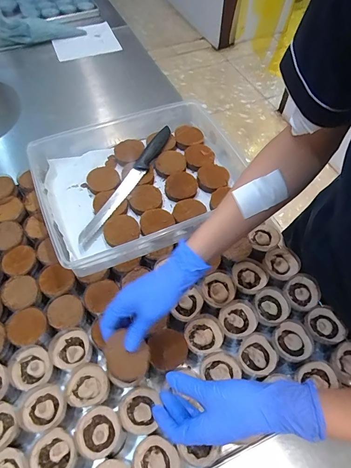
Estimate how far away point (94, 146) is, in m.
0.568
